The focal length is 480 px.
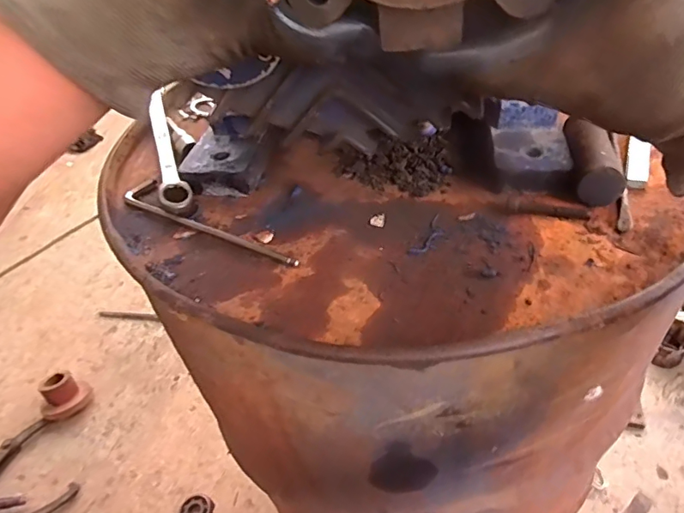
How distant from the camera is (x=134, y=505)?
1193 millimetres

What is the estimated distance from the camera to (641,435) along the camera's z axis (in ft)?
3.624

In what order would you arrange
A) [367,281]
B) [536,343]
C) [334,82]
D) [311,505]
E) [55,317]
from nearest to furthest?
[536,343] → [334,82] → [367,281] → [311,505] → [55,317]

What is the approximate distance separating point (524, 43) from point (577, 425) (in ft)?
1.122

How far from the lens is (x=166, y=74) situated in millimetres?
224

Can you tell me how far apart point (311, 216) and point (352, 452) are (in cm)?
19.3

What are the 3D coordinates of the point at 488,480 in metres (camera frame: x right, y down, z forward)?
(0.140, 0.213, 0.439)

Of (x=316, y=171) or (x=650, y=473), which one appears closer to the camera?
(x=316, y=171)

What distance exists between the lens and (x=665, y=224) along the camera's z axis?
0.333 metres

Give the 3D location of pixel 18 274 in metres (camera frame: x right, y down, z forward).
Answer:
(-1.182, 0.067, 1.921)

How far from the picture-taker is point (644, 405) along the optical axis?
3.768ft

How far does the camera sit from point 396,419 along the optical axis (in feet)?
1.076

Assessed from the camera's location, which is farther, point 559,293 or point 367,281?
point 367,281

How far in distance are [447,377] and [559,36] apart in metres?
0.193

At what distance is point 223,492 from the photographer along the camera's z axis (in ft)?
3.834

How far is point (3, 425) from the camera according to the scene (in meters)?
1.418

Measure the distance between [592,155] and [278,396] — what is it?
0.300m

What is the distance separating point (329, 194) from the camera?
0.428m

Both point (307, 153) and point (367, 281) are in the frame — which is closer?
point (367, 281)

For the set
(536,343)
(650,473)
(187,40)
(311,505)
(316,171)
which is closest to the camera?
(187,40)

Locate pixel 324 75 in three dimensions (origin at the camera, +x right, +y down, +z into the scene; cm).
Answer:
(-0.9, -10.7, 29.1)

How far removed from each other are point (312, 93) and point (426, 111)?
0.071 m

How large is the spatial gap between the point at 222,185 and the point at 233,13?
24.1 centimetres
